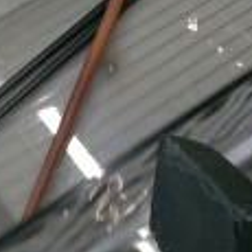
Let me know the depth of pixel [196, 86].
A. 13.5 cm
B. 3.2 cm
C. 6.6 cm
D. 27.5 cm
D.
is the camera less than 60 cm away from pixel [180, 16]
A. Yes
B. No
A.
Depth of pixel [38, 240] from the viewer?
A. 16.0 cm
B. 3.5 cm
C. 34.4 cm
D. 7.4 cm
A.
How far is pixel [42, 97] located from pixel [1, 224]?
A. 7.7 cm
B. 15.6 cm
A.
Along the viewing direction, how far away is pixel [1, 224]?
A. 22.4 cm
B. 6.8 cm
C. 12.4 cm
A.
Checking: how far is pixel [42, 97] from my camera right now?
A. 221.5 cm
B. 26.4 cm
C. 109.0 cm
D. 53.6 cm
B.
